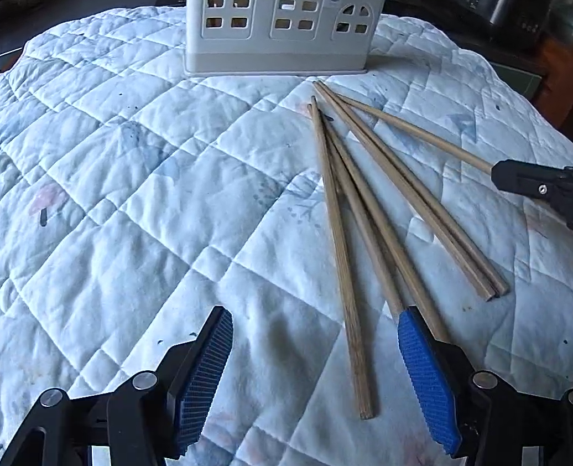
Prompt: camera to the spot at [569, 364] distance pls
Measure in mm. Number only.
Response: 142

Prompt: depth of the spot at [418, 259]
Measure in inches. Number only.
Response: 7.2

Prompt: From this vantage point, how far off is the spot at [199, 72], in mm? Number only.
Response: 286

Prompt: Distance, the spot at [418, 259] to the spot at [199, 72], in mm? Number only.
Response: 249

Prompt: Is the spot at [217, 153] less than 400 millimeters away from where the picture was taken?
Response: Yes

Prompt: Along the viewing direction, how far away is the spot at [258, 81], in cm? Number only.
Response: 28.9

